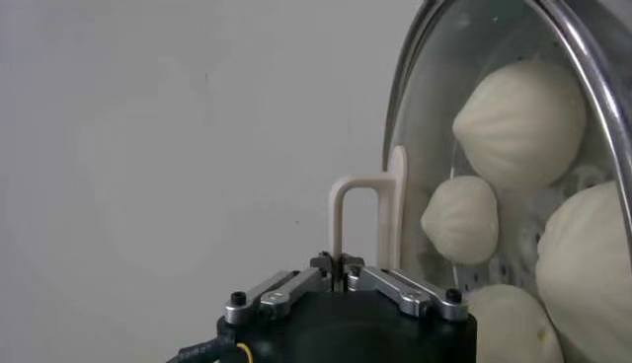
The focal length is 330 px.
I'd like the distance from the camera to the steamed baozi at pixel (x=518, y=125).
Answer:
~18.2cm
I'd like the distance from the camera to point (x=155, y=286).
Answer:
~54.6cm
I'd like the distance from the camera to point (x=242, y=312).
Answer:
~15.0cm
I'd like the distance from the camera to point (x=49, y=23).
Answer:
~52.0cm
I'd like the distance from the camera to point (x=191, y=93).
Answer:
~51.1cm
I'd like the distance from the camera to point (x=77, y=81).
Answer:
~52.7cm
